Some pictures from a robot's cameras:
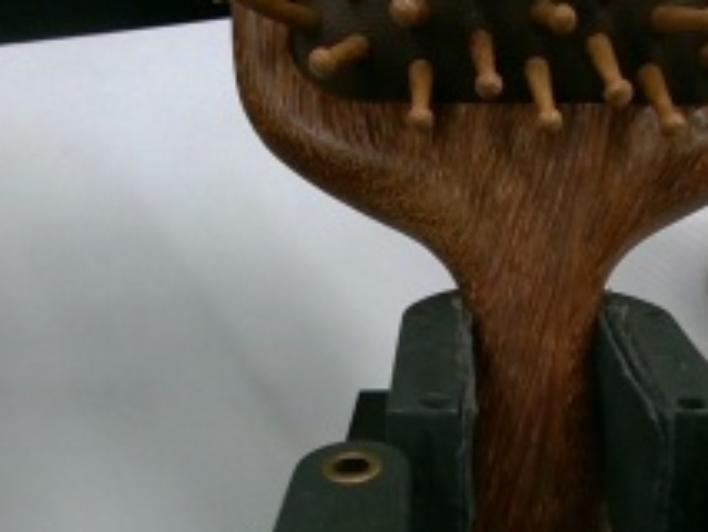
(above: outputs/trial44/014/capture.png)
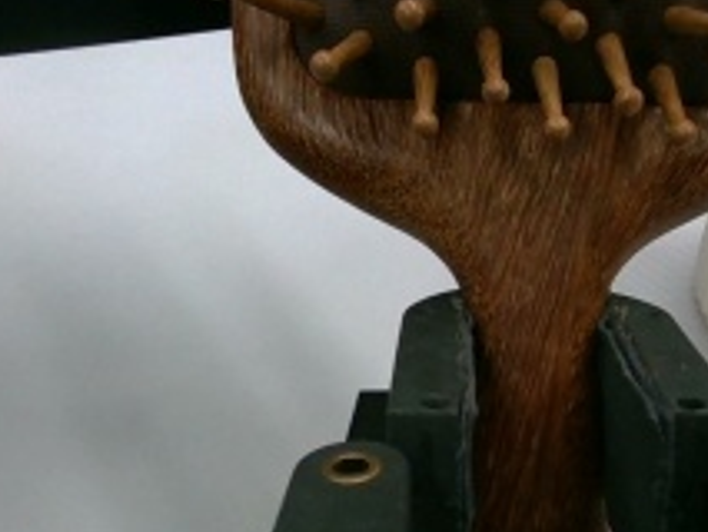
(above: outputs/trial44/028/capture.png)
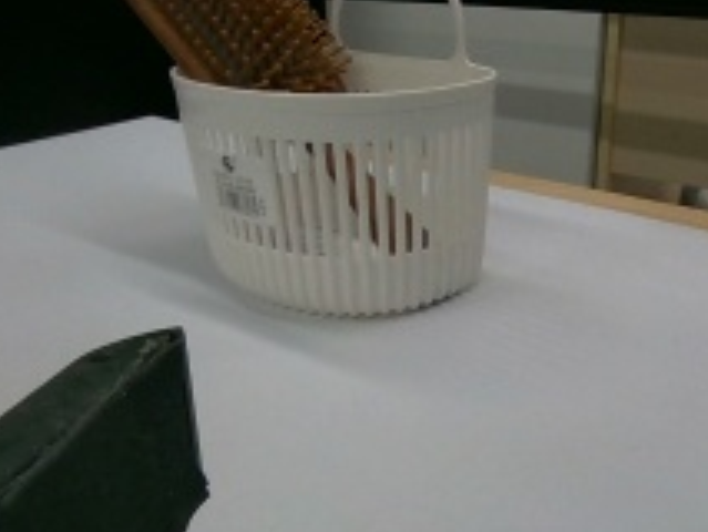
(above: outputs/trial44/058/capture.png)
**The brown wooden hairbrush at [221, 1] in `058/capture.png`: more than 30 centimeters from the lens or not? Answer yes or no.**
Yes

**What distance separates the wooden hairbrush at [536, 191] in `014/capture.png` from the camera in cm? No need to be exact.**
The camera is 9 centimeters from the wooden hairbrush at [536, 191] in `014/capture.png`.

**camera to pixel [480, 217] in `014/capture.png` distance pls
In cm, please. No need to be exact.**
It's roughly 9 centimeters from the lens.

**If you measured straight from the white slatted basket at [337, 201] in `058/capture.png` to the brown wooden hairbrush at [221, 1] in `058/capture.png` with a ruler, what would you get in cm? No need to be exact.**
Around 14 centimeters.

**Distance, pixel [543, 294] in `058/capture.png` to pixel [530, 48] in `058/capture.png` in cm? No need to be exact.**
approx 130 centimeters

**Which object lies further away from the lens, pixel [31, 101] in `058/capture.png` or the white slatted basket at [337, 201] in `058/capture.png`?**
Farther: pixel [31, 101] in `058/capture.png`

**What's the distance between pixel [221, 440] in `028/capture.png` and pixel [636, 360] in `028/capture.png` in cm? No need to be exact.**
Approximately 16 centimeters.

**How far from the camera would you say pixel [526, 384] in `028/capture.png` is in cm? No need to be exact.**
Somewhere near 9 centimeters.

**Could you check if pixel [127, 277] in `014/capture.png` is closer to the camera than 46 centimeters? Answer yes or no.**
Yes

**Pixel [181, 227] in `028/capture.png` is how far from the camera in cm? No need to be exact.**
31 centimeters or so.

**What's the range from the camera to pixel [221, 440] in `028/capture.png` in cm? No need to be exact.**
Looks like 22 centimeters.

